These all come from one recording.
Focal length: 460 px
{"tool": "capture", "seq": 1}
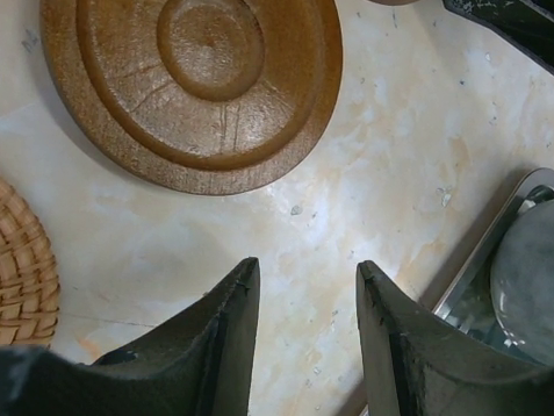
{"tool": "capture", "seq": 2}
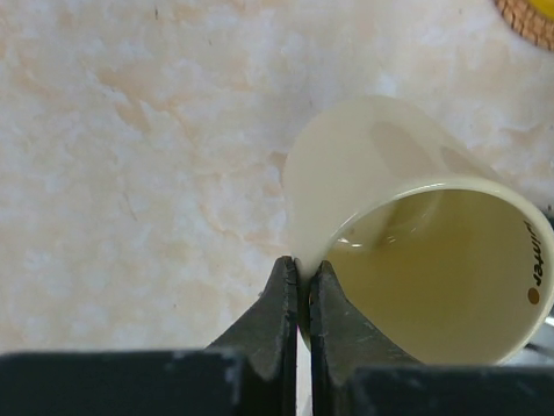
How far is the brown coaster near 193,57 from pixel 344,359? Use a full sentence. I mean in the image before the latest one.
The real-world distance between the brown coaster near 193,57 and pixel 344,359 is approximately 153mm.
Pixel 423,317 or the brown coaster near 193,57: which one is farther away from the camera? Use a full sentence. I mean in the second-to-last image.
Of the two, pixel 423,317 and the brown coaster near 193,57, the farther is the brown coaster near 193,57.
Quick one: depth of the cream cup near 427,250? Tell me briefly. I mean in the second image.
The camera depth at the cream cup near 427,250 is 195mm.
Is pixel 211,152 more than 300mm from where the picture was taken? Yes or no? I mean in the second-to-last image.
no
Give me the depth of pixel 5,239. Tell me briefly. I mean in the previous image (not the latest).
Pixel 5,239 appears at a camera distance of 142mm.
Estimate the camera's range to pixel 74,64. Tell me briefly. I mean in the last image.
Pixel 74,64 lies at roughly 301mm from the camera.
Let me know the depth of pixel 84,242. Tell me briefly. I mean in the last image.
Along the camera's viewing axis, pixel 84,242 is 311mm out.
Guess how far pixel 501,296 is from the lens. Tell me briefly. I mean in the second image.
Pixel 501,296 lies at roughly 153mm from the camera.
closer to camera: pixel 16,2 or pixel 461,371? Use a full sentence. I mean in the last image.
Of pixel 461,371 and pixel 16,2, the one nearer the lens is pixel 461,371.
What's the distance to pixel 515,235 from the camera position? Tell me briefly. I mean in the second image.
The range from the camera to pixel 515,235 is 147mm.
